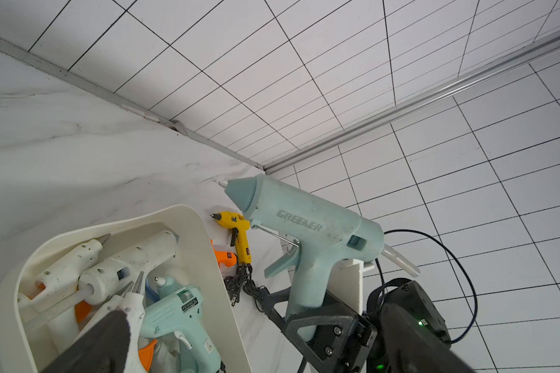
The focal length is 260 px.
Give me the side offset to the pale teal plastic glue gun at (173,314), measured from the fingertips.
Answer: The lateral shift required before the jaws line up with the pale teal plastic glue gun at (173,314) is 9.4 cm left.
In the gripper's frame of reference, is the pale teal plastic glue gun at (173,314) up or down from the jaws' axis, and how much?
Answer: The up/down offset of the pale teal plastic glue gun at (173,314) from the tool axis, in the gripper frame, is 21.6 cm down.
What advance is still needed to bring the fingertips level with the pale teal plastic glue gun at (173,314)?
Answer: The approach-axis offset between the TCP and the pale teal plastic glue gun at (173,314) is 15.7 cm.
